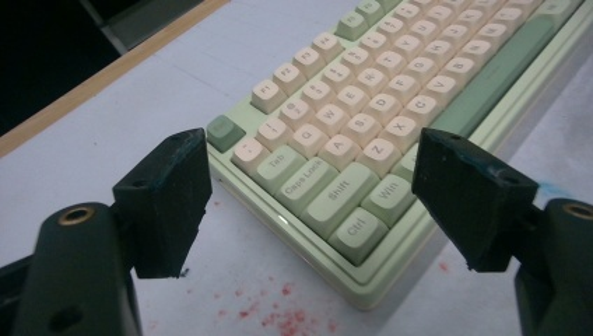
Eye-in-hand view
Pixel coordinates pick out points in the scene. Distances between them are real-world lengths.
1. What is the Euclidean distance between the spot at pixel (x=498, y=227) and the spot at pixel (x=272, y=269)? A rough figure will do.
11 cm
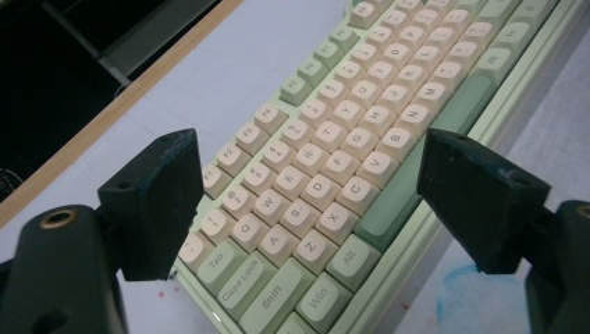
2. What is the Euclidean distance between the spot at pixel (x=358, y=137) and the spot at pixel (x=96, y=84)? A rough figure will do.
168 cm
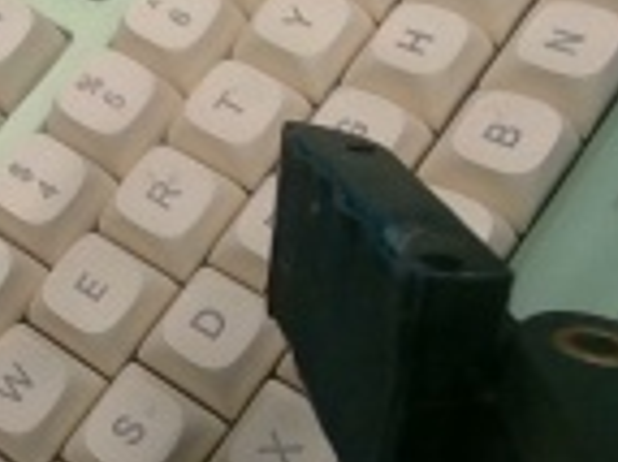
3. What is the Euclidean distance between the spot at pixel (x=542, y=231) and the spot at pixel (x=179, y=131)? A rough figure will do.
6 cm
